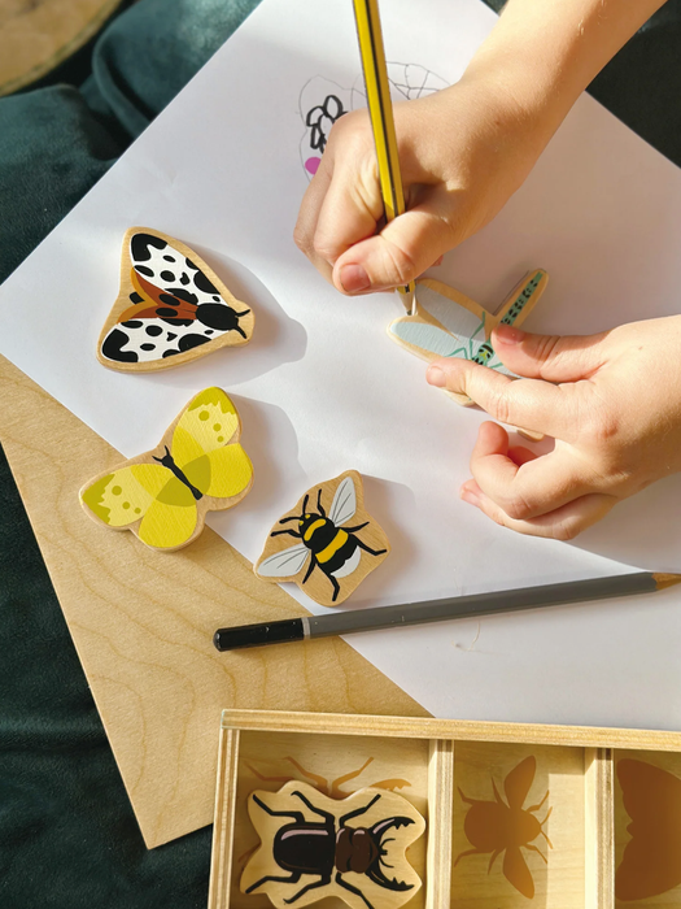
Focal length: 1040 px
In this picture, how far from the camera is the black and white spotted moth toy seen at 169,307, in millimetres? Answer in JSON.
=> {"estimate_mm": 333}
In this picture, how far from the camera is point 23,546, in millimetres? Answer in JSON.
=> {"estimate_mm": 346}
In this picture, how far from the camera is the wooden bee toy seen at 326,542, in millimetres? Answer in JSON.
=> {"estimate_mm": 333}
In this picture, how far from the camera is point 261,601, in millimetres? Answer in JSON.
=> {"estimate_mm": 332}
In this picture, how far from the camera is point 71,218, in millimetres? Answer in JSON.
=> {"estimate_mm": 337}
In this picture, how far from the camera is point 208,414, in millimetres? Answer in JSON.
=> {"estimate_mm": 334}
